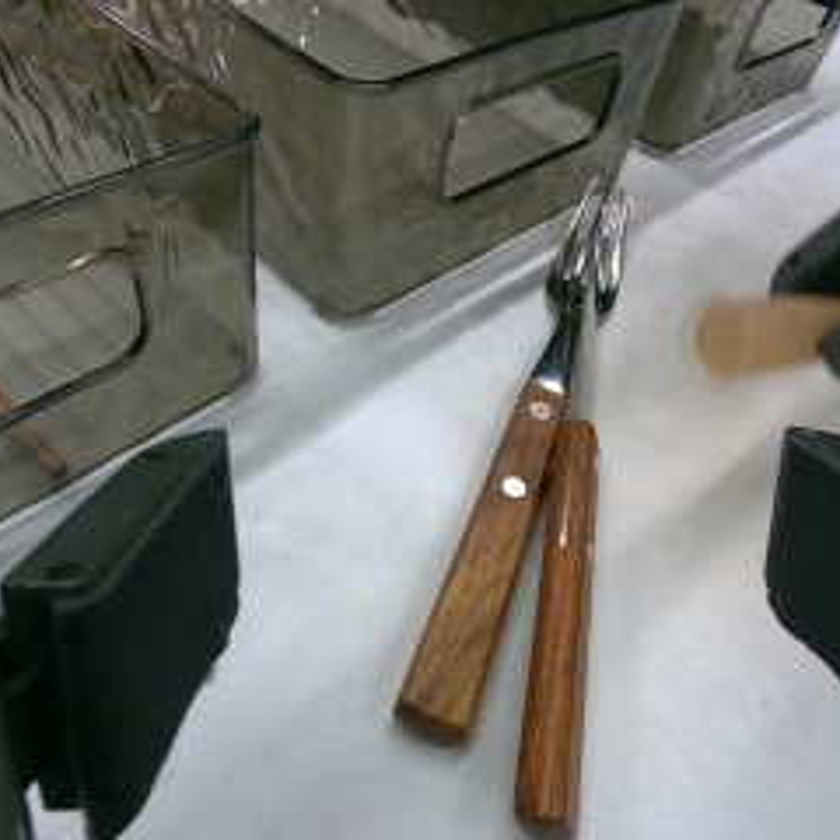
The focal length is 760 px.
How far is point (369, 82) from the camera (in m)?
0.177
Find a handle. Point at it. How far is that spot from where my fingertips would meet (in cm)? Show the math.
Where the fingertips would meet: at (509, 471), depth ≈ 11.4 cm
Handle: at (435, 705), depth ≈ 15.3 cm
Forward = object depth - fingertip depth = 15.3 - 11.4 = 3.9 cm
Right of the fingertips ≈ -1.1 cm
Down from the fingertips ≈ 5.0 cm
Straight-line distance = √(forward² + right² + down²) = √(3.9² + (-1.1)² + 5.0²) = 6.4 cm
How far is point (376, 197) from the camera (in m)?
0.204
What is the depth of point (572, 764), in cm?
14.7
